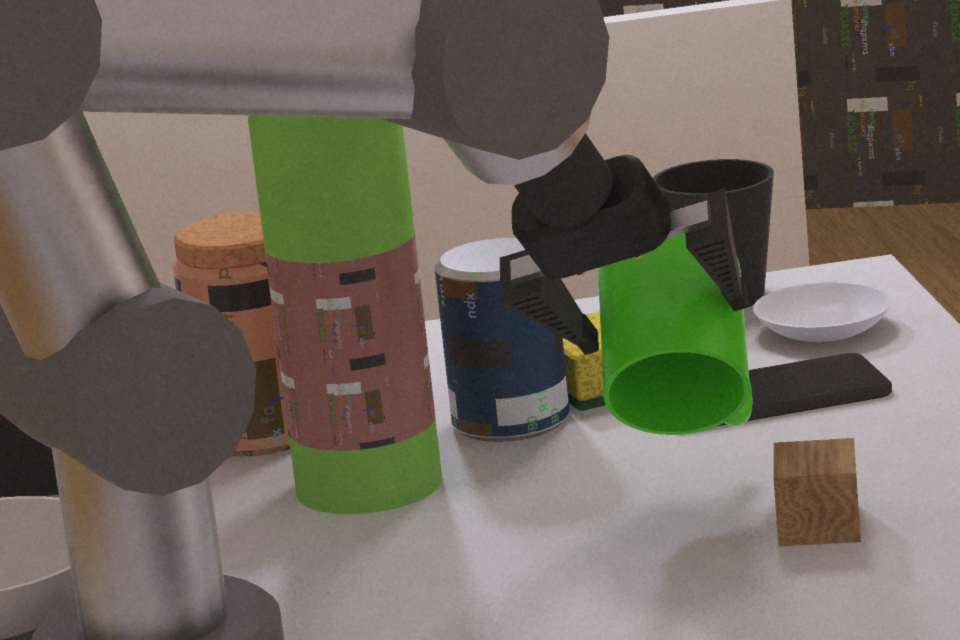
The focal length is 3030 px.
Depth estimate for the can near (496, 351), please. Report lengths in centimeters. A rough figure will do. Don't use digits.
one hundred eighty-three centimetres
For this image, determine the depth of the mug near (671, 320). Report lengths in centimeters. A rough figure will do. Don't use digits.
one hundred sixty-seven centimetres
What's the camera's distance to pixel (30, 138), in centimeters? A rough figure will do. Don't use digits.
one hundred forty-one centimetres
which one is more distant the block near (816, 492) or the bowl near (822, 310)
the bowl
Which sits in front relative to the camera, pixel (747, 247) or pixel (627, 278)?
pixel (627, 278)
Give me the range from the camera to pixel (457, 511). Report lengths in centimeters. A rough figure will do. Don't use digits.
one hundred seventy-six centimetres
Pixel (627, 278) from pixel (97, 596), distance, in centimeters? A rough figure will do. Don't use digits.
thirty-seven centimetres
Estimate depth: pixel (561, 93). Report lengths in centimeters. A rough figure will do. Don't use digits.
one hundred fifty centimetres
